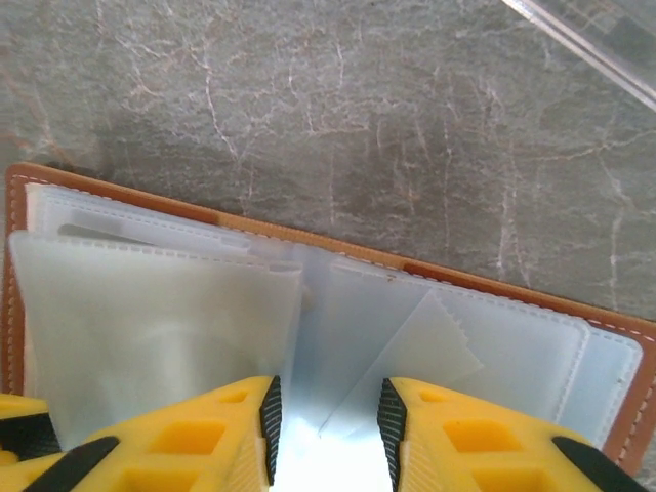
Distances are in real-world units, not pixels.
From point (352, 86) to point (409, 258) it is 4 cm.
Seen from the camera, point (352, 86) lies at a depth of 8 cm.
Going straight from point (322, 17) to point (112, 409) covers 11 cm.
